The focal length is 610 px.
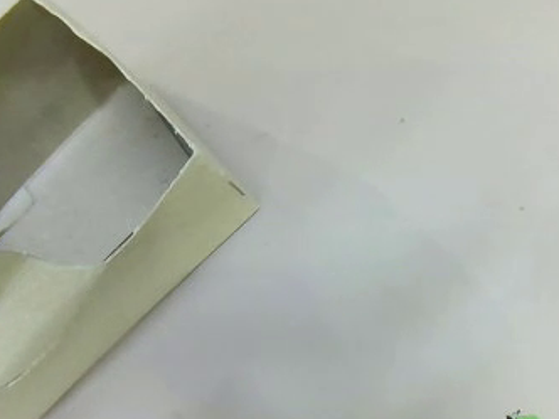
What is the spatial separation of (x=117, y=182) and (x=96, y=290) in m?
0.09

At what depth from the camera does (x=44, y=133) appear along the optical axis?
24.4 centimetres

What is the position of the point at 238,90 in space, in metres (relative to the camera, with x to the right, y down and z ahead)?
(-0.018, -0.051, 0.258)

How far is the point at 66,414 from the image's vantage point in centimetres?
24.3

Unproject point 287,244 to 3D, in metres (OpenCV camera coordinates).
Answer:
(0.003, 0.014, 0.242)

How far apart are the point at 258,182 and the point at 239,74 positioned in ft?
0.16

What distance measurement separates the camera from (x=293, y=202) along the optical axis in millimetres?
245

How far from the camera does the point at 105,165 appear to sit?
0.26m

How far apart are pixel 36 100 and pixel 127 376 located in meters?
0.12

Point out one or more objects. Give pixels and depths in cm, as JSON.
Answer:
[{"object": "brown cardboard carrier", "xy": [2, 270], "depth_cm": 13.6}]

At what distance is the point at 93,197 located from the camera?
0.26 m

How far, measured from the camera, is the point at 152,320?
0.24 meters

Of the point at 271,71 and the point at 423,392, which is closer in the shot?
the point at 423,392

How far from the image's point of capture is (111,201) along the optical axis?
10.15 inches

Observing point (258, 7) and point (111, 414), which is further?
point (258, 7)

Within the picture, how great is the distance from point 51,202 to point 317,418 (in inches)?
5.89

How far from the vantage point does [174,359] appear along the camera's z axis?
24.1cm
